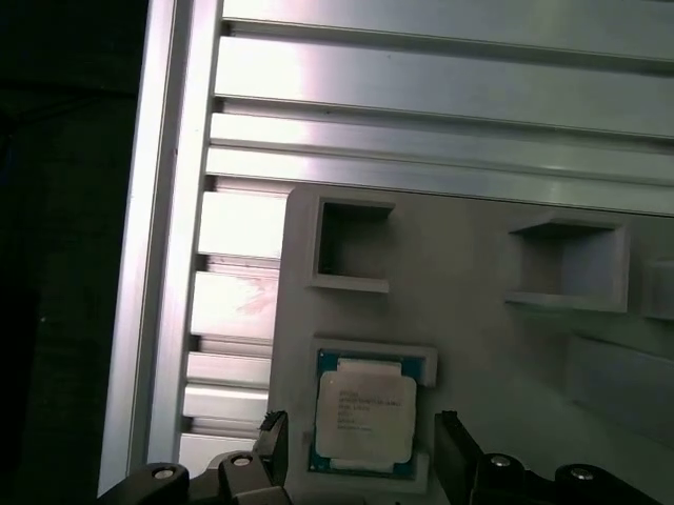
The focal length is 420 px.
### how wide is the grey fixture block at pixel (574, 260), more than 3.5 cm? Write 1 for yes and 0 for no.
1

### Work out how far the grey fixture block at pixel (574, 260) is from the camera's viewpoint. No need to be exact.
Roughly 19 cm.

